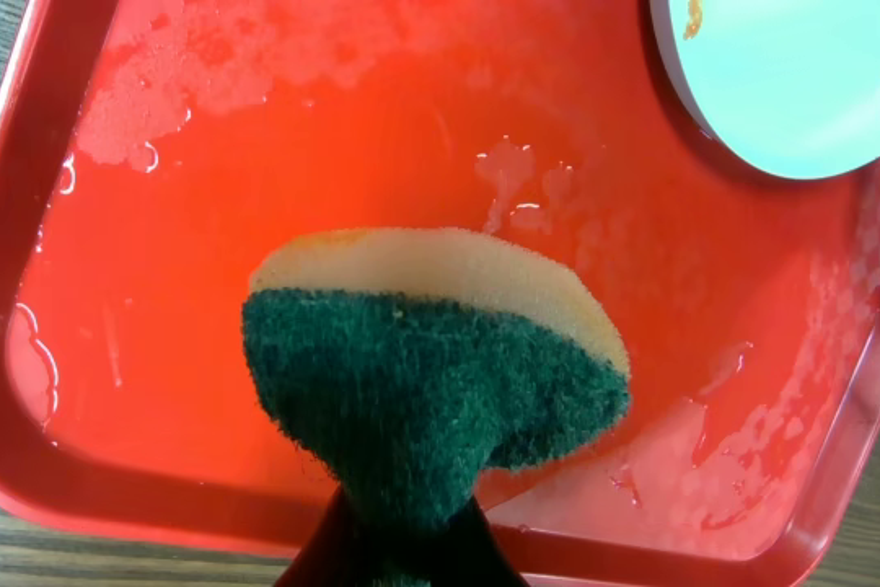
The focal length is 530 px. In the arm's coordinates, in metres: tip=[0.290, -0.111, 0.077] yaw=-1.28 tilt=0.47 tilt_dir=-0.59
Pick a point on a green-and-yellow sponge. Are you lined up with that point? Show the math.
Green-and-yellow sponge: at (431, 367)
Where the gripper would land: (306, 354)
Offset right in the picture ~ -0.005 m, ignoring height (the point only appears right of the landing spot because of the viewpoint)
Offset up in the picture ~ 0.028 m, ignoring height (the point only appears below the landing spot because of the viewpoint)
Picture right, in the arm's axes = (cos(yaw), sin(yaw)) = (cos(-1.28), sin(-1.28)) = (0.287, -0.958)
Picture up, in the arm's axes = (-sin(yaw), cos(yaw)) = (0.958, 0.287)
Move = offset right * picture right + offset up * picture up = -0.005 * (0.287, -0.958) + 0.028 * (0.958, 0.287) = (0.025, 0.013) m
New position = tip + move = (0.290, -0.111) + (0.025, 0.013) = (0.315, -0.098) m
Distance to move = sqrt(0.025**2 + 0.013**2) = 0.028 m
Lined up (within 0.02 m)? 0.028 >= 0.02, so no
